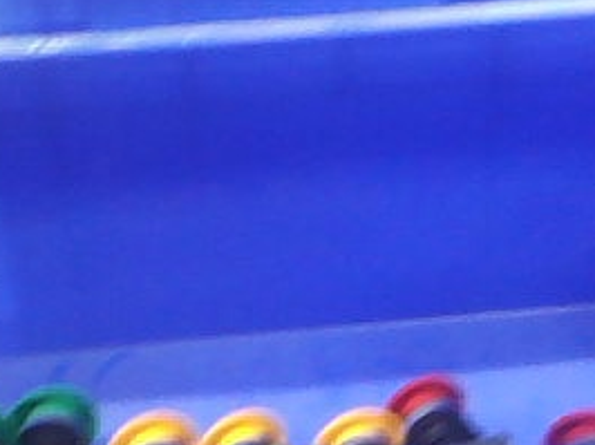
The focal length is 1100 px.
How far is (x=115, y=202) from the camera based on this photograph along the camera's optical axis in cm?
50.3

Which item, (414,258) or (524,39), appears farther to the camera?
(414,258)

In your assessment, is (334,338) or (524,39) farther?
(334,338)

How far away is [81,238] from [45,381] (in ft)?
0.233

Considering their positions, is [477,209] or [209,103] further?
[477,209]

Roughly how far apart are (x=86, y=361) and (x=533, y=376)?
0.701 ft

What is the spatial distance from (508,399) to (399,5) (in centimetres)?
37.9

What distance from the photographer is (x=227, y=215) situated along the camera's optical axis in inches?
20.28

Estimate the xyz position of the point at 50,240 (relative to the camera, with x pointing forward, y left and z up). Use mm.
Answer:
(507, 115, -8)

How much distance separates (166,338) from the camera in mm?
540

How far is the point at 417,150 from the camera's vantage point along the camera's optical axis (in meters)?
0.516

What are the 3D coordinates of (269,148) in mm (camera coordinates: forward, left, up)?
(503, 13, 33)

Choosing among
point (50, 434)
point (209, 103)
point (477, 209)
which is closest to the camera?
point (50, 434)

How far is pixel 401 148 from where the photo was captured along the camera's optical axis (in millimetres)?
514

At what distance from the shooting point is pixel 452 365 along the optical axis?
52.7cm

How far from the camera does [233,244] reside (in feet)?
1.713

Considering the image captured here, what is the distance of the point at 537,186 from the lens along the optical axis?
1.752 ft

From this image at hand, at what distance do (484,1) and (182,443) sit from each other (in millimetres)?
479

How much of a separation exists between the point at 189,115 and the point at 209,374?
0.407 ft

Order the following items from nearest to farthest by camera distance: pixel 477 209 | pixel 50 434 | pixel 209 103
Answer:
pixel 50 434 < pixel 209 103 < pixel 477 209

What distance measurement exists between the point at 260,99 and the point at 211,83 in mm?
23

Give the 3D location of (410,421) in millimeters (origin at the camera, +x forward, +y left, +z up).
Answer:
(453, -47, -82)

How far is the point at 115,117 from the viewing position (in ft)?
1.593
